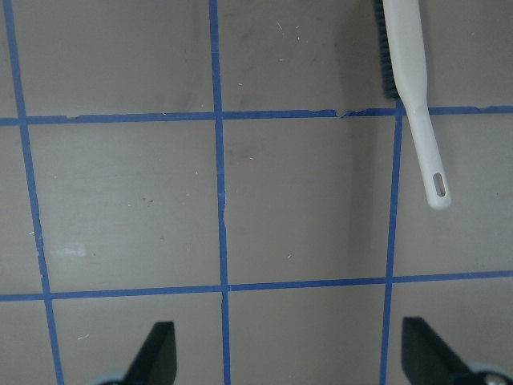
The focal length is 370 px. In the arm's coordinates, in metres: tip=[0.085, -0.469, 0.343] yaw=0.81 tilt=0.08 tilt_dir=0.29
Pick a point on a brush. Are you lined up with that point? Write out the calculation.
Brush: at (397, 16)
Spot straight below the gripper: (252, 200)
Offset right in the picture ~ 0.169 m
Offset up in the picture ~ 0.215 m
Picture right, in the arm's axes = (cos(yaw), sin(yaw)) = (cos(0.81), sin(0.81)) = (0.689, 0.724)
Picture up, in the arm's axes = (-sin(yaw), cos(yaw)) = (-0.724, 0.689)
Move = offset right * picture right + offset up * picture up = 0.169 * (0.689, 0.724) + 0.215 * (-0.724, 0.689) = (-0.039, 0.270) m
New position = tip + move = (0.085, -0.469) + (-0.039, 0.270) = (0.046, -0.199) m
Distance to move = sqrt((-0.039)**2 + 0.270**2) = 0.273 m
Lined up (within 0.02 m)? 0.273 >= 0.02, so no
